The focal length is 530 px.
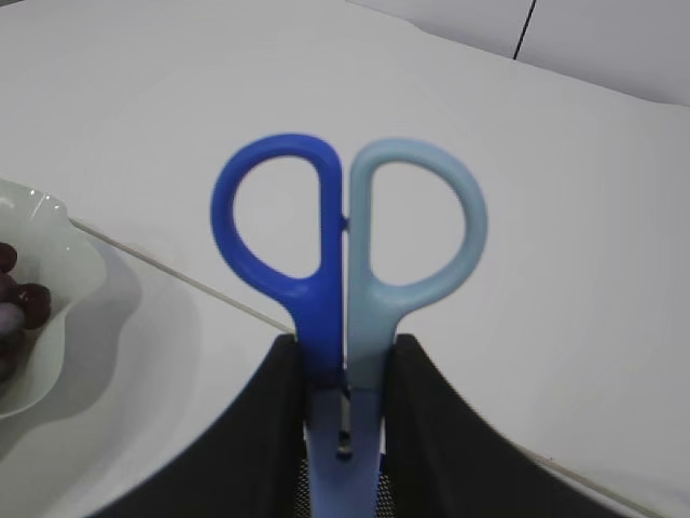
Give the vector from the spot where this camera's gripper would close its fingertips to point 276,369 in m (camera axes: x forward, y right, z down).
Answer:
(-0.023, -0.012, -0.001)

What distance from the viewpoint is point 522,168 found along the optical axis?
1.699 feet

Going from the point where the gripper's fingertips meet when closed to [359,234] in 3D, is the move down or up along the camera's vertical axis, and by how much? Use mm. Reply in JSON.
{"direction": "up", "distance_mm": 26}

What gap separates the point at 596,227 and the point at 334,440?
40.5 centimetres

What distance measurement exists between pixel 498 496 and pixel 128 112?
533 millimetres

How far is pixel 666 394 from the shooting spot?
13.12 inches

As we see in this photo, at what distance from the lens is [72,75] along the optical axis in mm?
563

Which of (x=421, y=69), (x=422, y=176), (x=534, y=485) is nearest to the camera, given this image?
(x=534, y=485)

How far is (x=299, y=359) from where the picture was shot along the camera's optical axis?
0.344 ft

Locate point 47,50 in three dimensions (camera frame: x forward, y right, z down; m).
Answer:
(0.600, -0.337, -0.212)

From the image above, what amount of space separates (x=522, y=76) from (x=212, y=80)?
39.0 centimetres

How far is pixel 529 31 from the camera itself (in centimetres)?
74.6

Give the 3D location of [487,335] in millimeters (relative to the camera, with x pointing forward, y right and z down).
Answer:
(354, 94, 65)

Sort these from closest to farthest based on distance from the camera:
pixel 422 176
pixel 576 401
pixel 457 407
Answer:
pixel 457 407
pixel 576 401
pixel 422 176

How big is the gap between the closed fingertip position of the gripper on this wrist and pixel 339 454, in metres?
0.03

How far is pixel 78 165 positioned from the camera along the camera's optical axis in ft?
1.46

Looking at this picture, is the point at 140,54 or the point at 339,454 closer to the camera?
the point at 339,454

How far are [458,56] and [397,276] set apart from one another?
1.443ft

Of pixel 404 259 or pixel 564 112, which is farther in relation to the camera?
pixel 564 112

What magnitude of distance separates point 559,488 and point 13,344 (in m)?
0.29

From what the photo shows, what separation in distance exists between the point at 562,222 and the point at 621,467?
0.718 ft

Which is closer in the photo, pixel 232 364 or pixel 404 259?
pixel 232 364

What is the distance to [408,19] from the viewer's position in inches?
32.30

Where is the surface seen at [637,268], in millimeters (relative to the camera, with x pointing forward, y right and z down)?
(423, 230, 24)

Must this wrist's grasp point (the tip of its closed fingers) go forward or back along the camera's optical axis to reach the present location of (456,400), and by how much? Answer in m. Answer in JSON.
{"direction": "back", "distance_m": 0.033}

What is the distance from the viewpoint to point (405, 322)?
0.35 m

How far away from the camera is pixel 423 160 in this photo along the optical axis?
0.322 feet
